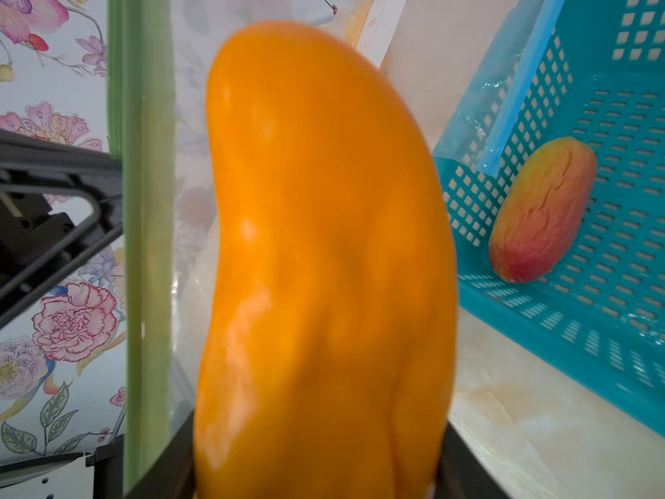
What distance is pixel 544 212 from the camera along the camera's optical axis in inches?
8.07

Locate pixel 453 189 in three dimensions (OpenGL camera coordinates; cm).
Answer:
(9.5, 4.5, -22.1)

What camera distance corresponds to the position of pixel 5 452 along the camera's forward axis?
0.520 metres

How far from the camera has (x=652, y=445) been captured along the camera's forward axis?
19.0cm

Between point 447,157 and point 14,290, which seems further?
point 447,157

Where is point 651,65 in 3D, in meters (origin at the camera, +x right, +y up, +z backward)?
(0.253, 0.136, -0.223)

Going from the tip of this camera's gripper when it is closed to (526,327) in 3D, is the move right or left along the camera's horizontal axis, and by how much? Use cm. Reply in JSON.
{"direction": "right", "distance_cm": 10.8}

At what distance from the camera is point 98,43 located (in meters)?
0.435

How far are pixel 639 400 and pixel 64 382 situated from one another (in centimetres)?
81.9

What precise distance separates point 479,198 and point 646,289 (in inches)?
4.82

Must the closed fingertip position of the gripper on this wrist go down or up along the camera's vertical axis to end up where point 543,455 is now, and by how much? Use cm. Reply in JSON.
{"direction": "down", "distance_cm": 9.6}

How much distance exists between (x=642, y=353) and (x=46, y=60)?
755mm

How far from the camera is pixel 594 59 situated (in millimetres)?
241

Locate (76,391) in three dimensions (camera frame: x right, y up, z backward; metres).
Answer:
(-0.532, -0.274, -0.574)

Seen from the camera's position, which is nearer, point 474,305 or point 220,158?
point 220,158

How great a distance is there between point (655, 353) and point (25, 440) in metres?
0.924

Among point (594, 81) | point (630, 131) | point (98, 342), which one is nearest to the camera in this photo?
point (630, 131)

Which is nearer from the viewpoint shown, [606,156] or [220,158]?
[220,158]

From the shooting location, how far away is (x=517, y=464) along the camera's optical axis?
0.226 meters

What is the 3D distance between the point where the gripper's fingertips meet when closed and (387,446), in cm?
4.1

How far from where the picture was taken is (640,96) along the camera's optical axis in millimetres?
229

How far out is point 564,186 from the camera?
20.3 centimetres

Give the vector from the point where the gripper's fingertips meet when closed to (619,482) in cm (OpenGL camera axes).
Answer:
(19.0, -9.5, -9.7)

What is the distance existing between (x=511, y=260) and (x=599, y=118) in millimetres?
150

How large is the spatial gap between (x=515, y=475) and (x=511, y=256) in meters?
0.158

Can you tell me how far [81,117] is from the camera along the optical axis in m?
0.451

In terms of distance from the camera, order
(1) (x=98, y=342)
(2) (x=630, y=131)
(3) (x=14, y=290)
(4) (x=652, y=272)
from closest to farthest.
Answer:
(3) (x=14, y=290), (4) (x=652, y=272), (2) (x=630, y=131), (1) (x=98, y=342)
